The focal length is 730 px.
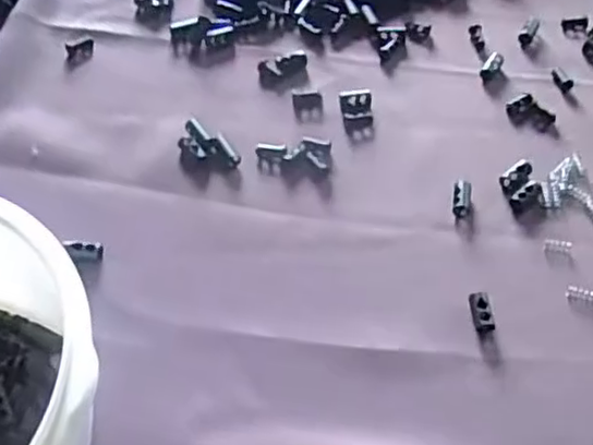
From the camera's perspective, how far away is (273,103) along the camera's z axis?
0.415 m

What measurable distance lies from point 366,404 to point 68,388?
129 millimetres

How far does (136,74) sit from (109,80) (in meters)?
0.016

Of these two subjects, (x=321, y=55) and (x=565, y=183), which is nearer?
(x=565, y=183)

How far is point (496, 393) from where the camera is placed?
0.315 meters

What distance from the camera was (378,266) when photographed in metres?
0.353

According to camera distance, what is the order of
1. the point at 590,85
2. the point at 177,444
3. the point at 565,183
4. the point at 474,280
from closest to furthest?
1. the point at 177,444
2. the point at 474,280
3. the point at 565,183
4. the point at 590,85

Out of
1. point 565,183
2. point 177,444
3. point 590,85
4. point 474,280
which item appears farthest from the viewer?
point 590,85

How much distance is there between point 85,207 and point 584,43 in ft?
1.025

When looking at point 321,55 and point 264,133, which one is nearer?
point 264,133

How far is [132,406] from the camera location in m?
0.307

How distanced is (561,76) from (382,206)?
0.150 meters

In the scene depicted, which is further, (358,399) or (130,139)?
(130,139)

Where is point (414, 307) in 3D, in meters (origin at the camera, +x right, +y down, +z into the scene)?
(0.055, 0.039, 0.339)

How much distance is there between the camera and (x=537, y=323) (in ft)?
1.103

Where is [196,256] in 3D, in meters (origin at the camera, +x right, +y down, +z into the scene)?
(-0.048, 0.017, 0.357)

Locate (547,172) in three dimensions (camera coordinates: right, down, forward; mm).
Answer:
(134, -27, 386)

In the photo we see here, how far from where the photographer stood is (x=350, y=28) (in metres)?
0.450

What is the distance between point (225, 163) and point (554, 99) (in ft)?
0.643

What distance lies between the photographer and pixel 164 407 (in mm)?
308

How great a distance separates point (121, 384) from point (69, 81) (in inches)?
7.70

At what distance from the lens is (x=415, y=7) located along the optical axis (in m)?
0.469

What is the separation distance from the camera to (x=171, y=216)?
0.372m
